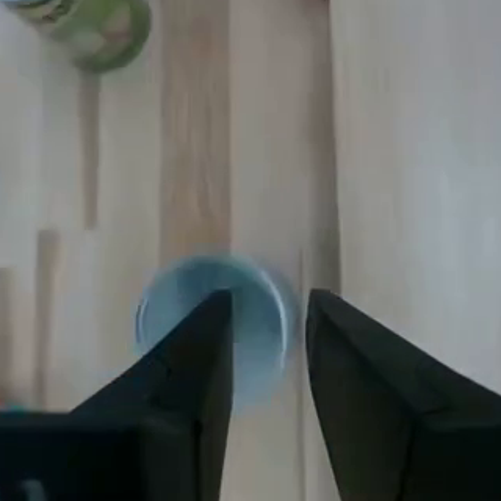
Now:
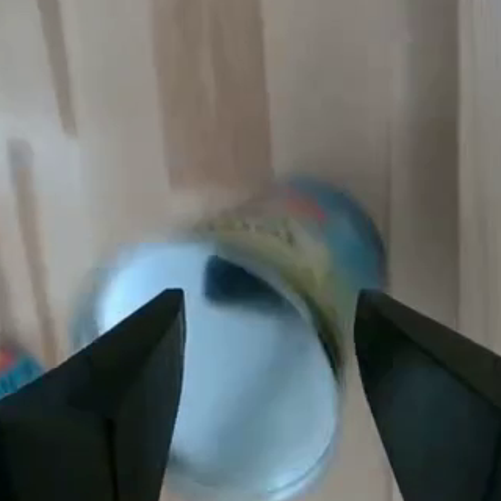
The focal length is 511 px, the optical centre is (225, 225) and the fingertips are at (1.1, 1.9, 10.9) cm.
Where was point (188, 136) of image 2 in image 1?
[175, 234]
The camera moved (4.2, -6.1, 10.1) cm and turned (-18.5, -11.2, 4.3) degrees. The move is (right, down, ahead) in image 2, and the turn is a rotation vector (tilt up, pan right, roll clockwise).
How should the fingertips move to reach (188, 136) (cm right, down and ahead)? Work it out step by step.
In image 1: (175, 234)
Lens distortion: small
With the camera's turn undone = (175, 234) rotated by (18.5, 11.2, -4.3) degrees = (270, 64)
Shift in x = 270 − 188 = 82 px
Pixels from centre = 270 − 225 = 45 px
Depth = (focal length × move right − pixels from centre × move ahead) / shift = (511 × 4.2 − 45 × 10.1) / 82 = (2146.2 − 454.5) / 82 = 1691.7 / 82 = 20.6 cm
Right of the camera = (x − centre x) × depth / focal length = (188 − 225) × 20.6 / 511 = -1.5 cm
Down from the camera = (y − centre y) × depth / focal length = (136 − 225) × 20.6 / 511 = -3.6 cm
Offset = (right, down, depth) − fingertips = (-1.5, -3.6, 20.6) − (1.1, 1.9, 10.9) = (-2.6, -5.5, 9.7) cm
Between the fingers? no
